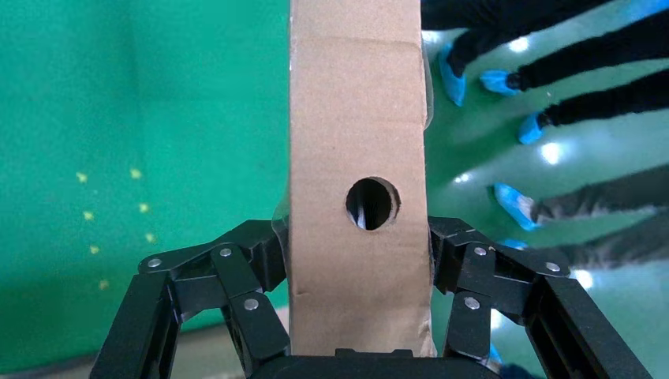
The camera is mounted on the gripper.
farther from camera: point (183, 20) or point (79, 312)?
Point (183, 20).
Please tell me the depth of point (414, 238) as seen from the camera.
4.8 inches.
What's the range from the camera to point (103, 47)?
23.0 inches.
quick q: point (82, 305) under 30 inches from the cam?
Yes.
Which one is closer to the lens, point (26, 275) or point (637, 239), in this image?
Point (26, 275).
